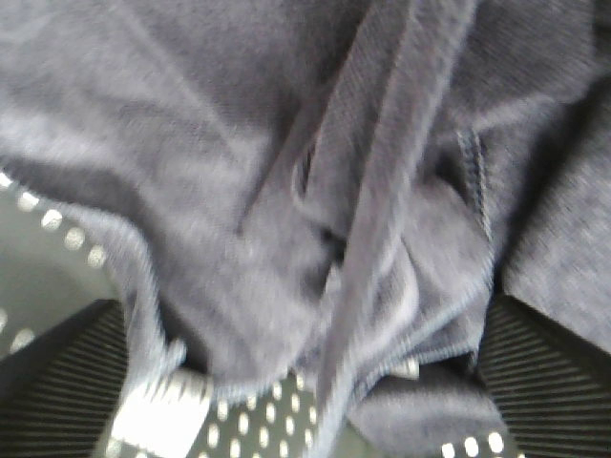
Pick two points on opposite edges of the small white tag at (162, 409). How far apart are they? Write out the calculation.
Actual size ≈ 2.6 cm
Opposite edges: (129, 396), (202, 425)
Size in pixels = √((202 − 129)² + (425 − 396)²) = 79 px
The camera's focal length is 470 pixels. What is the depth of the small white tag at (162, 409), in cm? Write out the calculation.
Depth = focal length × actual size / size in pixels = 470 × 2.6 / 79 = 15.5 cm
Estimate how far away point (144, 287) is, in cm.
15.8
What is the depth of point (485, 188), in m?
0.17
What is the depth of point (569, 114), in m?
0.15
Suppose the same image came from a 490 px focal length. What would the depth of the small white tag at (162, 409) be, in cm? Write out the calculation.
Depth = focal length × actual size / size in pixels = 490 × 2.6 / 79 = 16.1 cm
